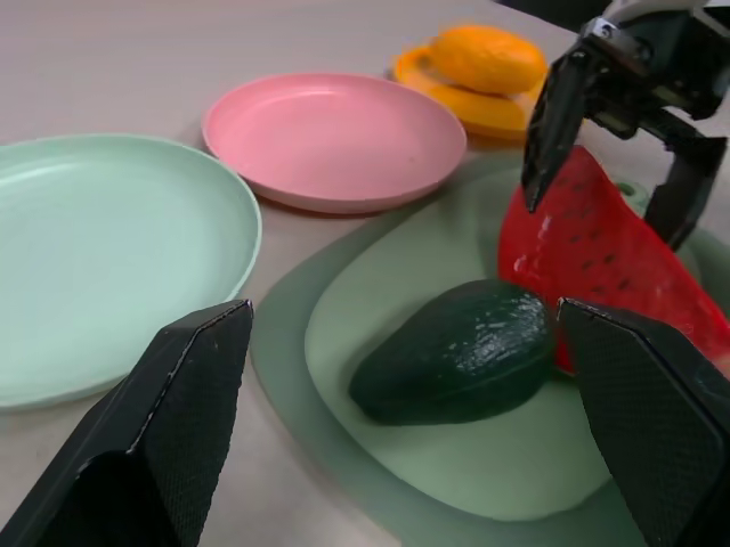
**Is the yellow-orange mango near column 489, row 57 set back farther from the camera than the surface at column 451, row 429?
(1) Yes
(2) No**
1

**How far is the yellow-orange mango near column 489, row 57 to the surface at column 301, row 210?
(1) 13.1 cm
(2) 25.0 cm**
2

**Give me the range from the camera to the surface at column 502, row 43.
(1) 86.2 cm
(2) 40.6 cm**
2

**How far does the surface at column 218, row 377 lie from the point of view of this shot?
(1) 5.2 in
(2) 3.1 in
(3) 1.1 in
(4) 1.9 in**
2

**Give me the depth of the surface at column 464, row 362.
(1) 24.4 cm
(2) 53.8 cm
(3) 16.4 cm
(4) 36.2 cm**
3

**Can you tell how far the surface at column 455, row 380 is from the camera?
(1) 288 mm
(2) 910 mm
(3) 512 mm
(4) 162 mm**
4

